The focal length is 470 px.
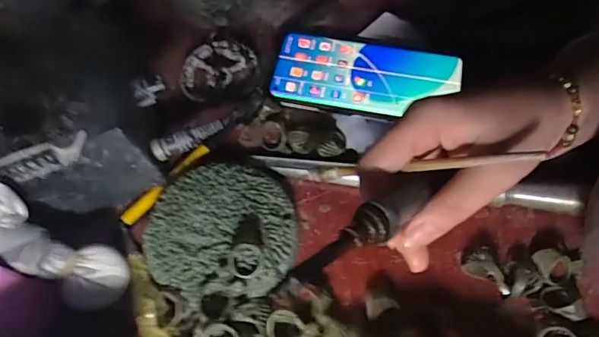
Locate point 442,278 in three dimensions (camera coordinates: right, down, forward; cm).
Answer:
(10.1, 7.7, 32.7)

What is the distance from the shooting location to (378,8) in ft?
1.464

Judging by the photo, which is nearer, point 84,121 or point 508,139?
point 508,139

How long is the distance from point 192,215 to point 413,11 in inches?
11.15

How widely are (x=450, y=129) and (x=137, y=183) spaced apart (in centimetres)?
21.9

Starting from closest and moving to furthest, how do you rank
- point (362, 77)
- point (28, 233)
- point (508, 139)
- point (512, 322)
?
point (508, 139) → point (28, 233) → point (512, 322) → point (362, 77)

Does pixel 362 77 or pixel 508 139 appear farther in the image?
pixel 362 77

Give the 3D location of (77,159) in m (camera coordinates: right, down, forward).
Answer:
(-0.139, -0.005, 0.291)

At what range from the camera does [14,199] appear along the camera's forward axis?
28.0cm

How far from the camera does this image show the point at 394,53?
0.406 metres

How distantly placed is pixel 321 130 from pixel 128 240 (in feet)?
0.557

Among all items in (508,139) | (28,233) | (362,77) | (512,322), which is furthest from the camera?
(362,77)

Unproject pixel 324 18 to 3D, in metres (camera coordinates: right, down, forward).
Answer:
(0.023, -0.142, 0.440)

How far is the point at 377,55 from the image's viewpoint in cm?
40.6

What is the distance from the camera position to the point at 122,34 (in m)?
0.410

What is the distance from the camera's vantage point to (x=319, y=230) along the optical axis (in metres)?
0.343

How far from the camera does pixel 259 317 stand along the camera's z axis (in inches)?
11.77

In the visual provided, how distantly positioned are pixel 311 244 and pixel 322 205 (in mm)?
32

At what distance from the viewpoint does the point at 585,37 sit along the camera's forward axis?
0.341 m

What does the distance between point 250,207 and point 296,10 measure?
219 mm

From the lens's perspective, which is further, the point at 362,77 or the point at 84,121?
the point at 362,77

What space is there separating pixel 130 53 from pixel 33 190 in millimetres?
162

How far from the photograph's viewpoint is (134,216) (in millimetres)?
344
